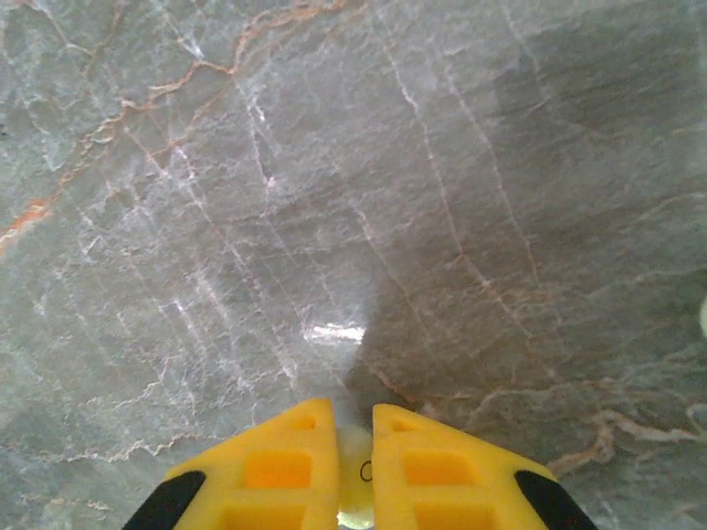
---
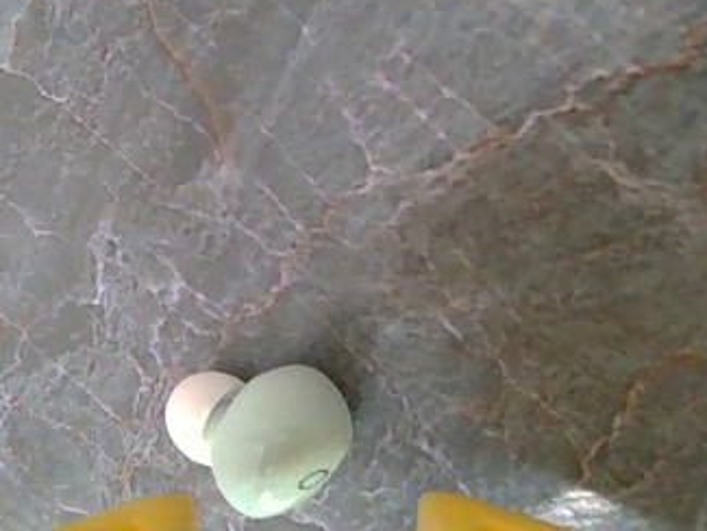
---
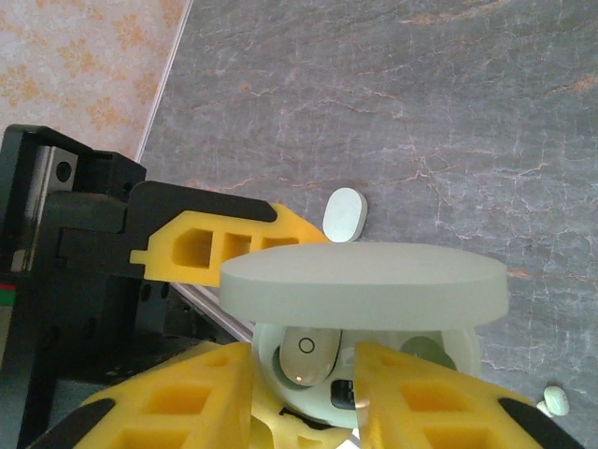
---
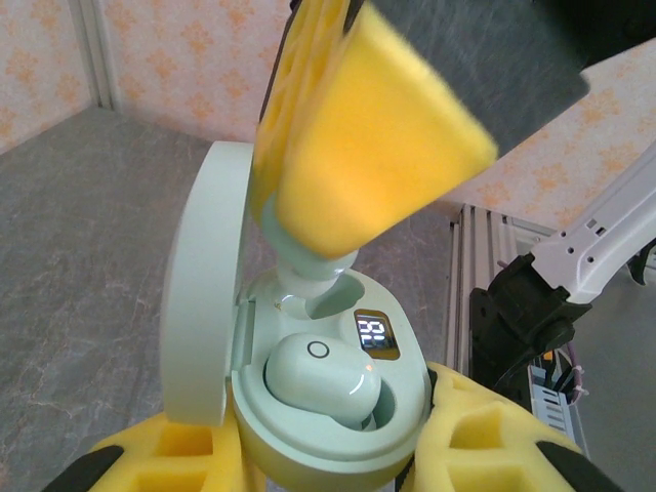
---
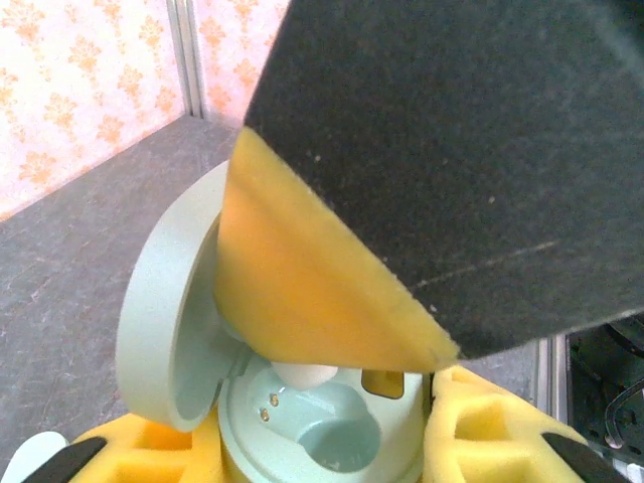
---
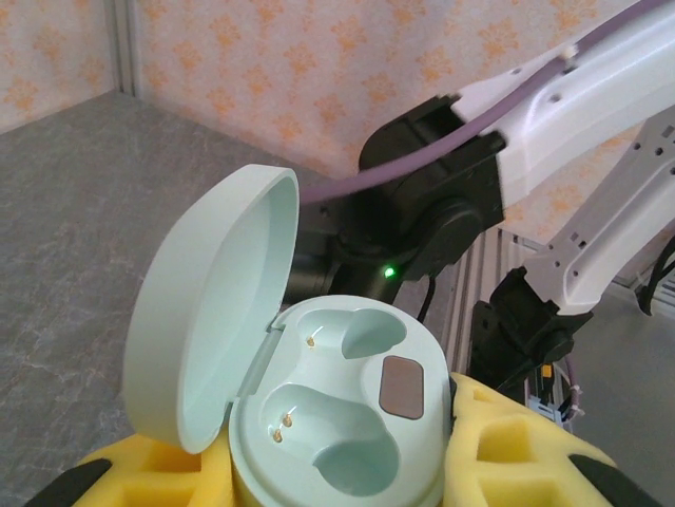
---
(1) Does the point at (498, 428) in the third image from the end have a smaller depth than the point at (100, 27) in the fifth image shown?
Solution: Yes.
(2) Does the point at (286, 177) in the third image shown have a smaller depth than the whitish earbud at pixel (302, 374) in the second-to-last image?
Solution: No.
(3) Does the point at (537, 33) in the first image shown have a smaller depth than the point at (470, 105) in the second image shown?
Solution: Yes.
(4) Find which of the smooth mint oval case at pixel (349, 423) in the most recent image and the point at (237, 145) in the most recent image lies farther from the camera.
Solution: point at (237, 145) in the most recent image
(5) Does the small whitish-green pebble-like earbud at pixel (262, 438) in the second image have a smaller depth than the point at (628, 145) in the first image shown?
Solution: No.
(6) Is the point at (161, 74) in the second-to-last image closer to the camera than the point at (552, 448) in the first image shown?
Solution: No.
